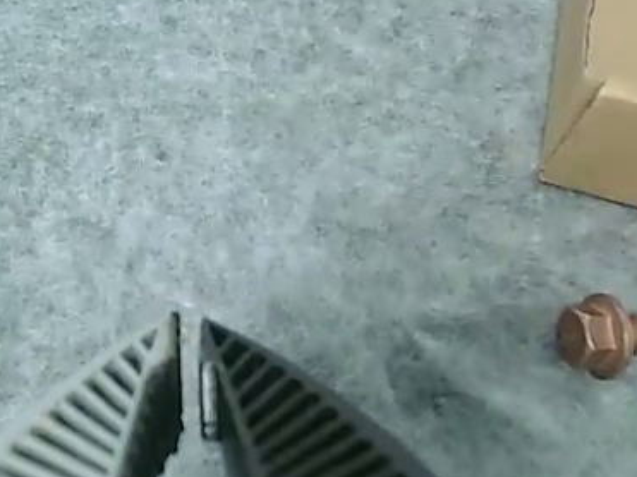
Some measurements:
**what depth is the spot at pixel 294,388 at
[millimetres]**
Roughly 114 millimetres

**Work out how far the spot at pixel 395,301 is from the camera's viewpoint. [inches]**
Roughly 7.4 inches

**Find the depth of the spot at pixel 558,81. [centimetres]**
Roughly 21.3 centimetres

